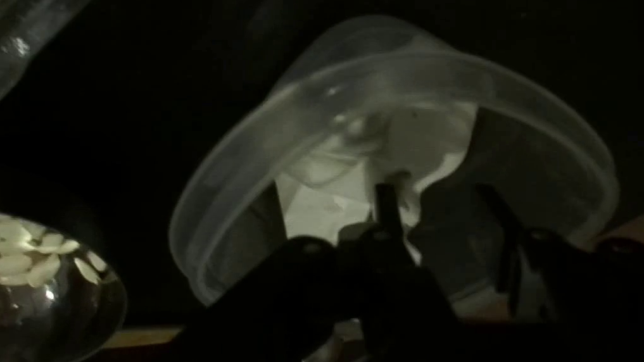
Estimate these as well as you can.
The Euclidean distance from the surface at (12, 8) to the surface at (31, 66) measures 0.09 metres.
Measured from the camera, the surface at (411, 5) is 0.22 metres away.
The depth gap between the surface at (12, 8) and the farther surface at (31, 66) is 0.08 metres.
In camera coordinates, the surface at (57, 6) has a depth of 0.13 metres.
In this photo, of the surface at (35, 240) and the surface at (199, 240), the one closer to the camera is the surface at (199, 240).
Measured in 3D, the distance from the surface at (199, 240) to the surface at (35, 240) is 0.12 metres.
